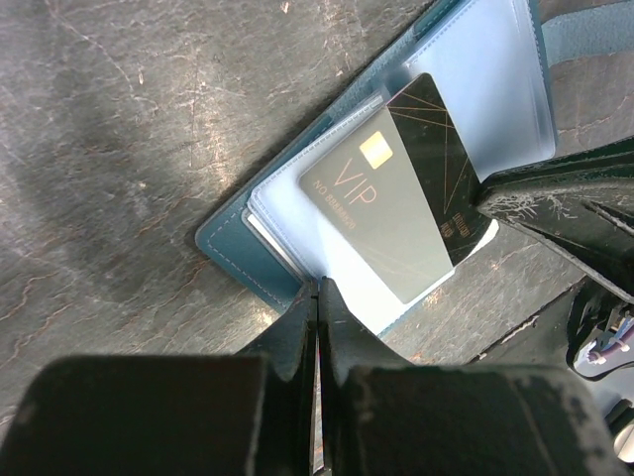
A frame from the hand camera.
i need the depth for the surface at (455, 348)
About 24.2 cm.
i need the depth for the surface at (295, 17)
About 11.1 cm.
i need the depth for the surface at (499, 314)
About 25.8 cm.
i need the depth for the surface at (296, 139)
About 12.4 cm.
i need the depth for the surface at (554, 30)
About 17.2 cm.
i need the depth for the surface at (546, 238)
About 15.6 cm.
